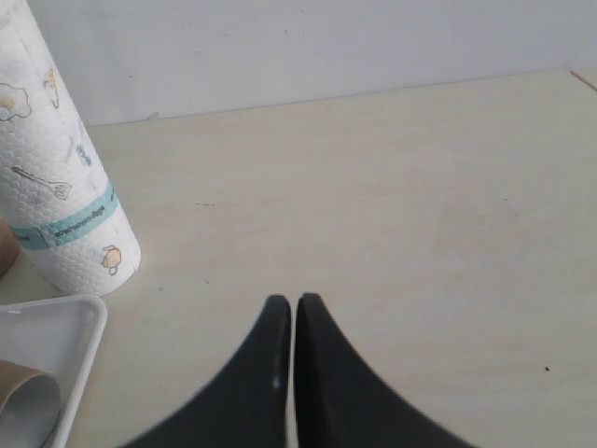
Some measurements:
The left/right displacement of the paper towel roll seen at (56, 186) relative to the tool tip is 7 in to the left.
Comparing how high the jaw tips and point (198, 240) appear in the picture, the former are lower.
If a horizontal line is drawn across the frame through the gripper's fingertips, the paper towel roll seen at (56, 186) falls above it.
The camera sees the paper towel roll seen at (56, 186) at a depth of 13 in.
